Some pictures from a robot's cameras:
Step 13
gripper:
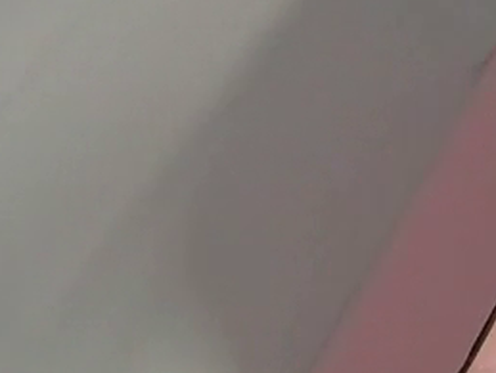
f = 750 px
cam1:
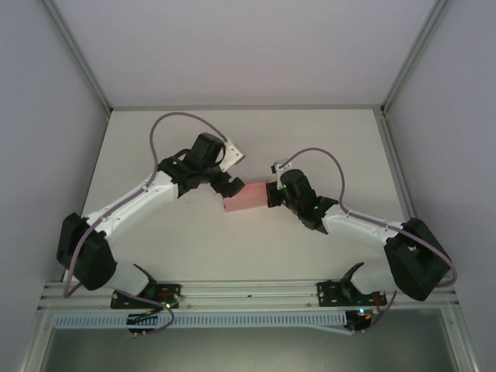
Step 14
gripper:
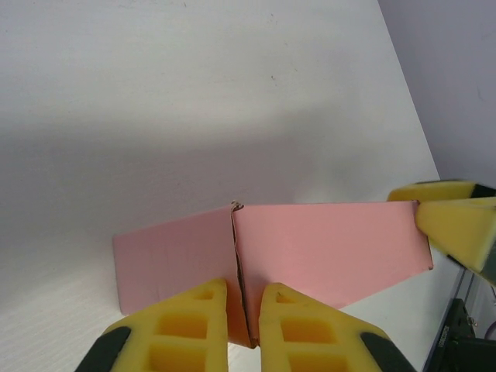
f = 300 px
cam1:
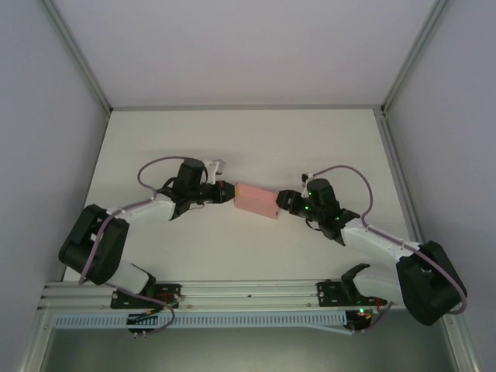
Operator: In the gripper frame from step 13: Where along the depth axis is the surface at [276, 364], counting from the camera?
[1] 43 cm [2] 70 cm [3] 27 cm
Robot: 3
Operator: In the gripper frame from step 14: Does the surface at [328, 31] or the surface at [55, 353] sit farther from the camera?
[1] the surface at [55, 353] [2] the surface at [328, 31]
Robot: 2
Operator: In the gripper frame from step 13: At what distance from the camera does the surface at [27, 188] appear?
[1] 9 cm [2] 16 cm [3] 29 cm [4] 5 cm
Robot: 3
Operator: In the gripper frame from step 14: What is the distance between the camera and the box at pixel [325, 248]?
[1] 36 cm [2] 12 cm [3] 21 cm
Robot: 2
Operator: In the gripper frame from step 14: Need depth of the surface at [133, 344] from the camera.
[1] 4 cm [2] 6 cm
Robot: 2
